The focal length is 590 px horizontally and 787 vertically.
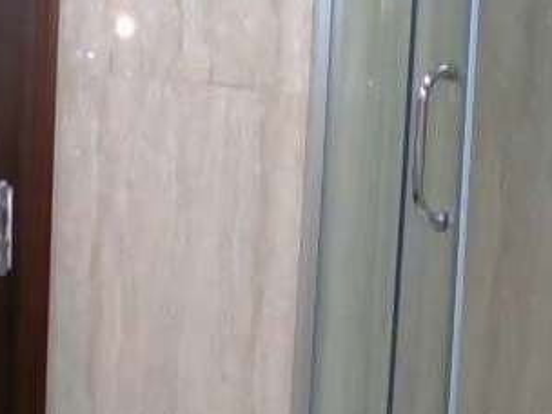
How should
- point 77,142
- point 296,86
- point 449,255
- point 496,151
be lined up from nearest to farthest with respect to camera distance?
point 449,255 → point 77,142 → point 296,86 → point 496,151

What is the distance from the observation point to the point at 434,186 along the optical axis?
809 millimetres

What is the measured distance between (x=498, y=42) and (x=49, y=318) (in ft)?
3.305

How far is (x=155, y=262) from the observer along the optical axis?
3.773 ft

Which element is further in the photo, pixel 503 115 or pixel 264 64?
pixel 503 115

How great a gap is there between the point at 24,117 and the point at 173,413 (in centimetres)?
52.2

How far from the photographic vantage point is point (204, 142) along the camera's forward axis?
117.6 cm

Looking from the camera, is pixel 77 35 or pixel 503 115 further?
pixel 503 115

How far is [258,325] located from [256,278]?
72mm

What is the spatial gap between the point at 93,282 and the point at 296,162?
44.3cm

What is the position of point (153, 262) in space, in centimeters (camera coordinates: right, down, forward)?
(-24.3, 8.1, 114.9)

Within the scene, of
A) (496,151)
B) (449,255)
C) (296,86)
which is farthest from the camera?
(496,151)

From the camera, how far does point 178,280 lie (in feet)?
3.807

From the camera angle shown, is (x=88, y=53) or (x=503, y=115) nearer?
(x=88, y=53)

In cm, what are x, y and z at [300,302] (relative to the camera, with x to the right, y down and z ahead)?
(4.5, 14.3, 120.3)

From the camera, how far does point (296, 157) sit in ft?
3.999

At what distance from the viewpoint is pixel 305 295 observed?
3.936 feet

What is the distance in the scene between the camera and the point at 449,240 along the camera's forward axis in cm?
79.5

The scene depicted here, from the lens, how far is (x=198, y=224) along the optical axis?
1.171 metres

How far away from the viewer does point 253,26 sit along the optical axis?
1202 millimetres

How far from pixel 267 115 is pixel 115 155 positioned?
1.014 feet

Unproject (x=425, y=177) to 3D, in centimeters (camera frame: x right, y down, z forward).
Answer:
(19.0, -2.8, 81.4)

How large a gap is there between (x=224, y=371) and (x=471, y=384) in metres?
0.525
